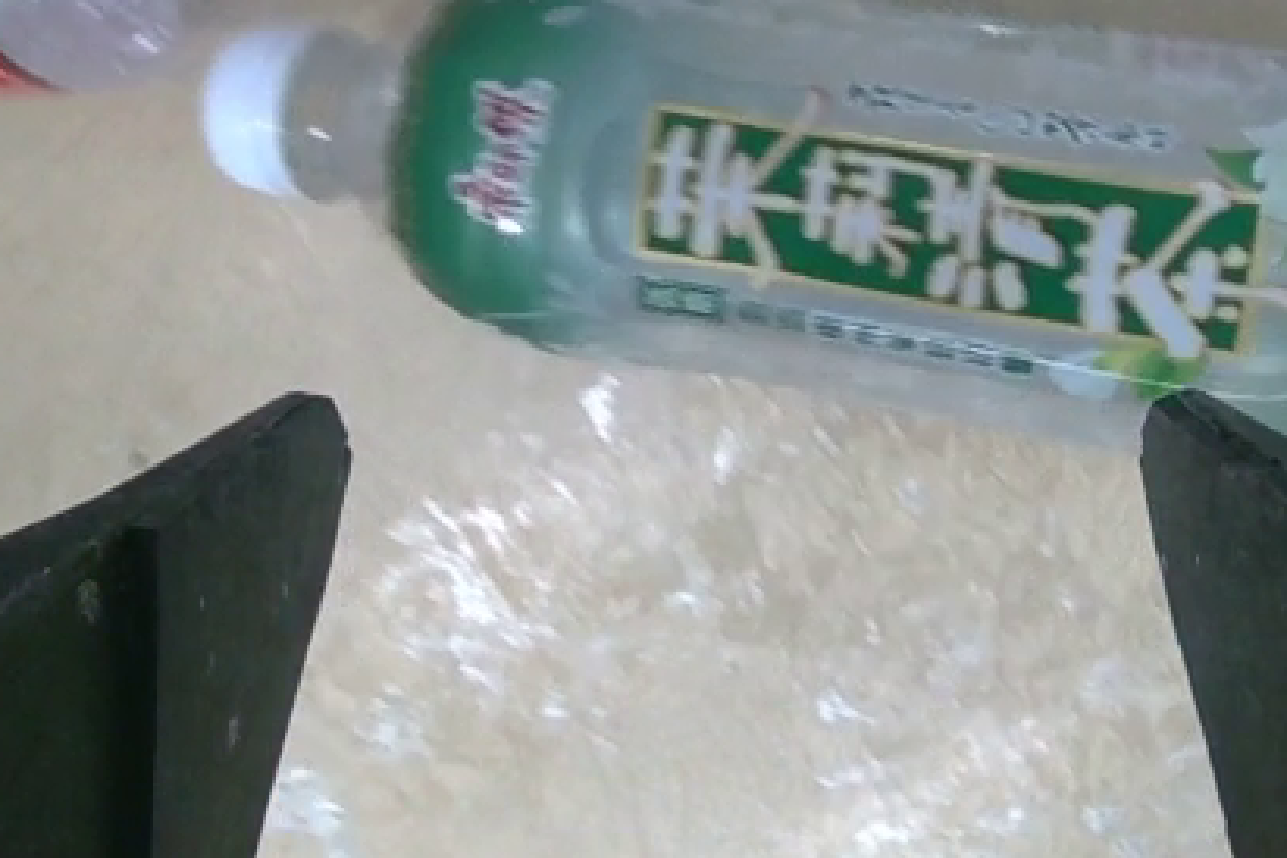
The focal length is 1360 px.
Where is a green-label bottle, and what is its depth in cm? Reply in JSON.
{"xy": [1000, 223], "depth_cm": 18.0}
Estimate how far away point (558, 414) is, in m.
0.274
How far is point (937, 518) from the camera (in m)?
0.255
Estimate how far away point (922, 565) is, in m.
0.258
